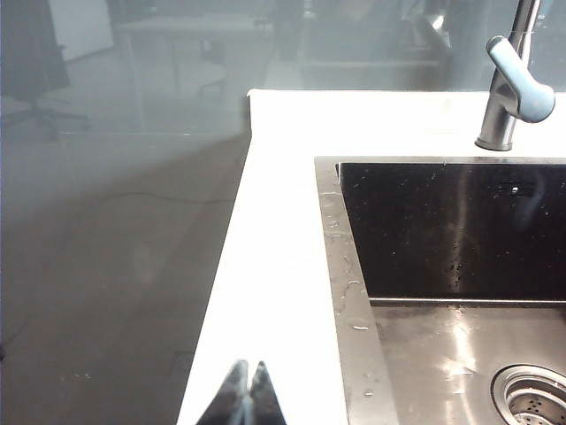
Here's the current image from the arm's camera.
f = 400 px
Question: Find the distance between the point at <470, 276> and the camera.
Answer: 566 millimetres

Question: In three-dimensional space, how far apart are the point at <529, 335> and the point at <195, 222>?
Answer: 525 millimetres

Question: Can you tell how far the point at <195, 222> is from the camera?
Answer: 694 millimetres

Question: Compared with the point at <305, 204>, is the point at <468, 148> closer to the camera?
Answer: no

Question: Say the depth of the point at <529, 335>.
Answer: 526 millimetres

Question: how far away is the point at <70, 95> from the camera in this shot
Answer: 588 millimetres

